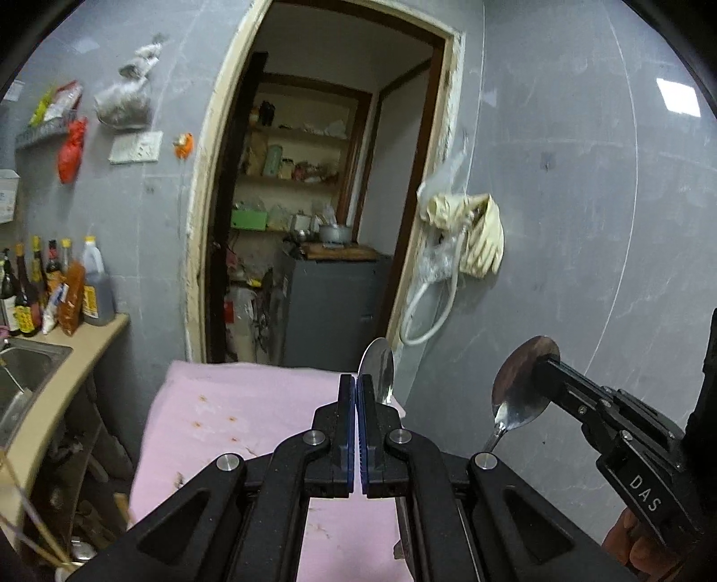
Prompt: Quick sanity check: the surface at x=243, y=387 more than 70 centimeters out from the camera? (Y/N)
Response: N

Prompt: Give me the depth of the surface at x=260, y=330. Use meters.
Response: 1.763 meters

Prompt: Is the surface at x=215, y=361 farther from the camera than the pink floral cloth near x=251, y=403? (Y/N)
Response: Y

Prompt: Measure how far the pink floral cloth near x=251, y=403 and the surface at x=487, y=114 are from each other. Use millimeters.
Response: 1103 millimeters

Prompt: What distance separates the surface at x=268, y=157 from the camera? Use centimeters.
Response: 169.3 centimeters

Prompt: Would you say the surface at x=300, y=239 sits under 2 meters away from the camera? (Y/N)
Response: Y

